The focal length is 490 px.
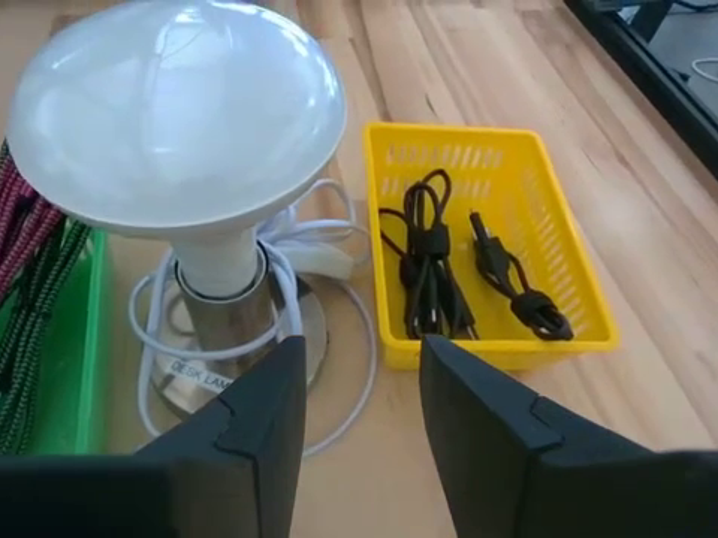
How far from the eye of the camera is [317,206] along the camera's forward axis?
1.089 ft

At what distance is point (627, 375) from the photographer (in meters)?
0.287

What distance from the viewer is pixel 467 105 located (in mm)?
417

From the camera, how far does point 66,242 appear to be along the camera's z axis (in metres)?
0.225

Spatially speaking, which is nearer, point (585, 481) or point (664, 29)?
point (585, 481)

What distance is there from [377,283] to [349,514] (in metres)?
0.109

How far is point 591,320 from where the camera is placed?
0.246 meters

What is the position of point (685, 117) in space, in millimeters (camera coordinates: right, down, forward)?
(266, -124, 417)

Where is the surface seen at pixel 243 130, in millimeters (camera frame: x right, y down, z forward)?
(-29, -35, 121)

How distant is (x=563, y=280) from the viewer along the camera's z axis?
27.1 centimetres

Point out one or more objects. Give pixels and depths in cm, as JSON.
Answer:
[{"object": "yellow basket", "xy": [551, 209], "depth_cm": 28.9}, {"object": "white dome-headed lamp", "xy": [177, 111], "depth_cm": 11.8}, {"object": "green basket", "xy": [87, 372], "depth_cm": 18.9}, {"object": "wooden table", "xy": [685, 238], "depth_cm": 35.6}]

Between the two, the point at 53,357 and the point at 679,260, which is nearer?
the point at 53,357

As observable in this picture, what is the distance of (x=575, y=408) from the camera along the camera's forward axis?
27.1cm

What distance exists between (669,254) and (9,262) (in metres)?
0.392

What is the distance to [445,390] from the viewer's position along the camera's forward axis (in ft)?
0.299

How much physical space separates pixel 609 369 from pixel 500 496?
0.818 feet

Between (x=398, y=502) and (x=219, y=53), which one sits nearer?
(x=219, y=53)

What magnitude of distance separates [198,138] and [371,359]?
181mm
